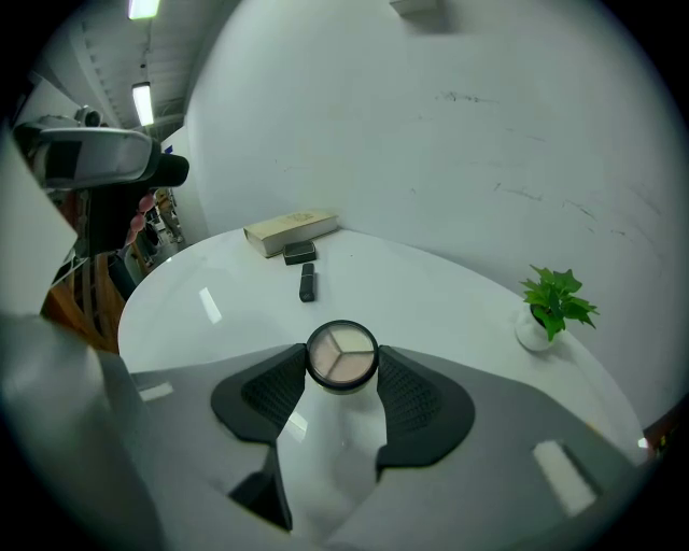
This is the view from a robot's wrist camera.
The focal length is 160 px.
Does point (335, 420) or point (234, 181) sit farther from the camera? point (234, 181)
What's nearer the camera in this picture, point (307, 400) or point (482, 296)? point (307, 400)
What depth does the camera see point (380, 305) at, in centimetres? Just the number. 21.9
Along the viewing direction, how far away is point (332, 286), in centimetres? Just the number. 25.4
